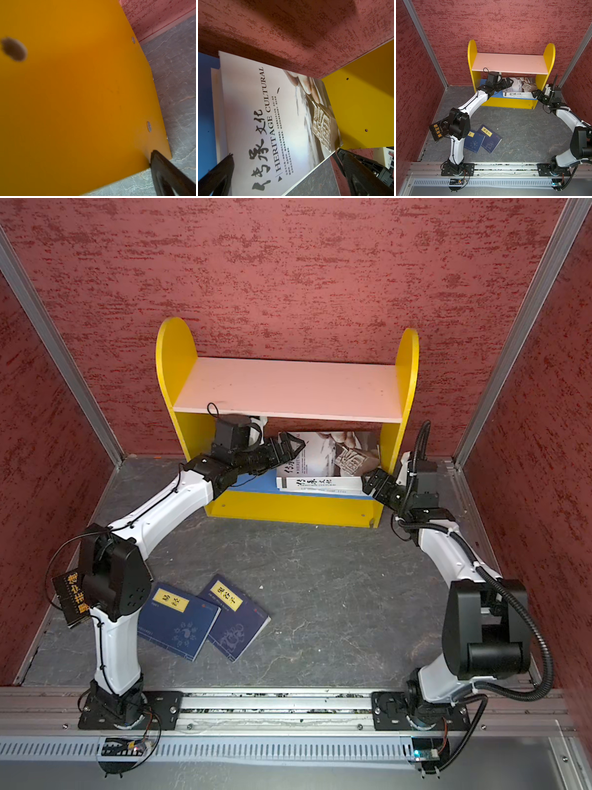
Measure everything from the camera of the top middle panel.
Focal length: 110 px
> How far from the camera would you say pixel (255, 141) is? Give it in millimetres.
Maybe 116 mm.
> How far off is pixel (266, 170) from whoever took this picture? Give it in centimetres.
Somewhere near 11.7 cm.
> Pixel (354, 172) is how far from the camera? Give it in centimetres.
Maybe 8.2 cm.
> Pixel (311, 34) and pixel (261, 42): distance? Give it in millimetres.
I get 150 mm.
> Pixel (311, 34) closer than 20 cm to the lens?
nope
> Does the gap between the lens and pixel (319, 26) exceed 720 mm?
nope
